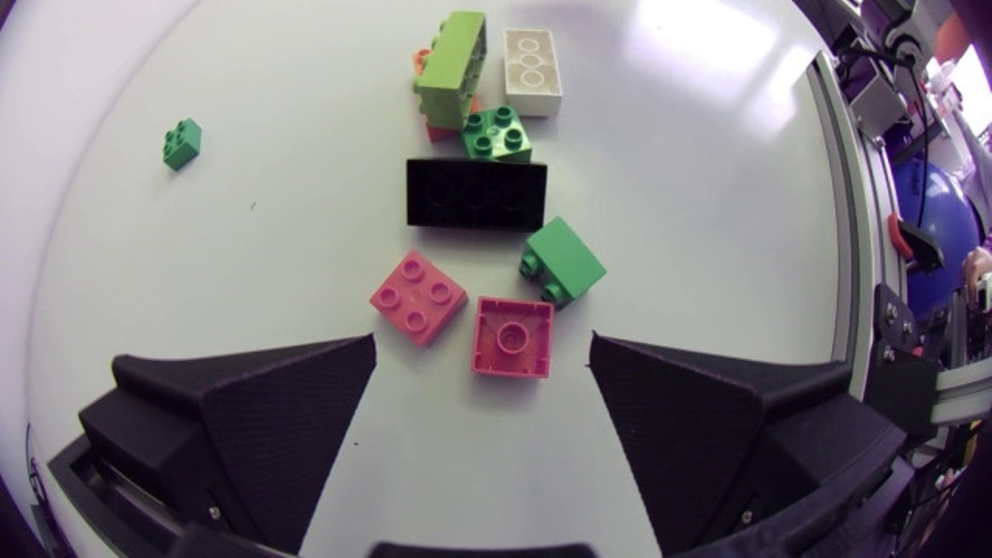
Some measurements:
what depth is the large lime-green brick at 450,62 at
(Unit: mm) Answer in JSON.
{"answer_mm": 146}
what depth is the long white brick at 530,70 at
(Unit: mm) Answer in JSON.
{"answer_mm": 185}
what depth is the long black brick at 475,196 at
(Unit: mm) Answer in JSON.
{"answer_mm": 159}
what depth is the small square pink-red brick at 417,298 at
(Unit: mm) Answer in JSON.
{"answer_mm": 150}
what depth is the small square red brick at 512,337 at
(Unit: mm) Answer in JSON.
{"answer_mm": 144}
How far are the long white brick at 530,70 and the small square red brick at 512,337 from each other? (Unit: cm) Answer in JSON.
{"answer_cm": 14.8}
